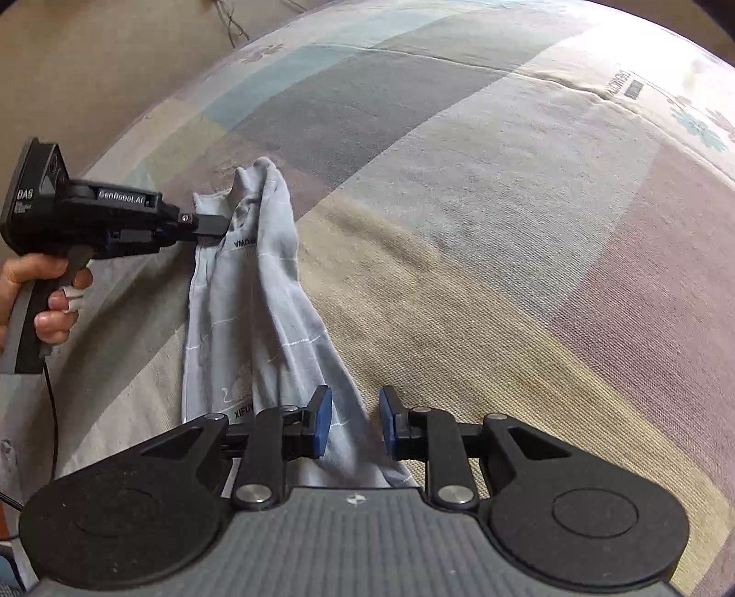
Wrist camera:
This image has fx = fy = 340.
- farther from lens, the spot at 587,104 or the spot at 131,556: The spot at 587,104.
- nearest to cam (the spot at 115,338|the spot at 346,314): The spot at 346,314.
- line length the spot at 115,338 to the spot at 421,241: 27.6 cm.
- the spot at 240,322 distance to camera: 21.5 cm.
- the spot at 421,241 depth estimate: 20.3 cm.
